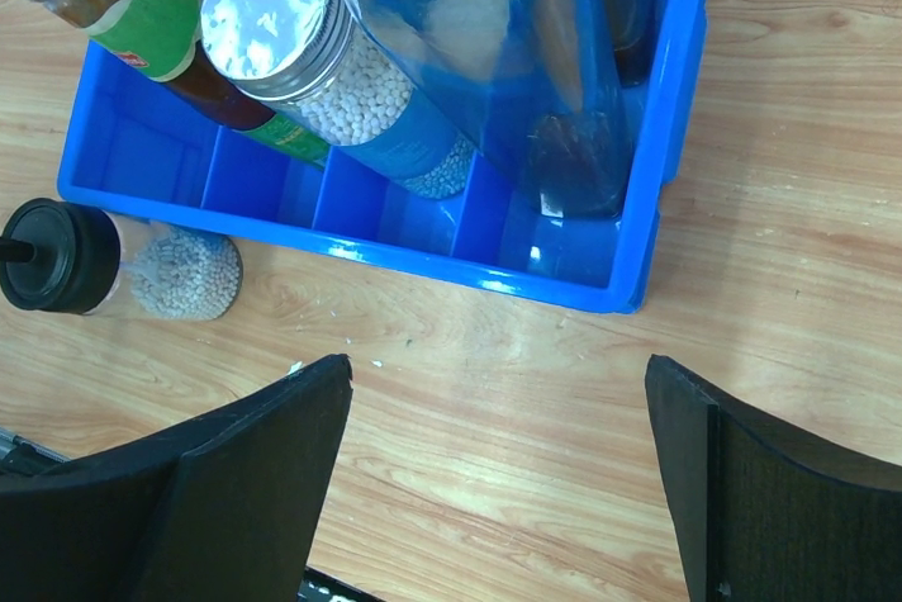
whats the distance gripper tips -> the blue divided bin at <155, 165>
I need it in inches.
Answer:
13.1
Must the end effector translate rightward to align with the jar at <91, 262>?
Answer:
no
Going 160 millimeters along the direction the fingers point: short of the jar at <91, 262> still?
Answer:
no
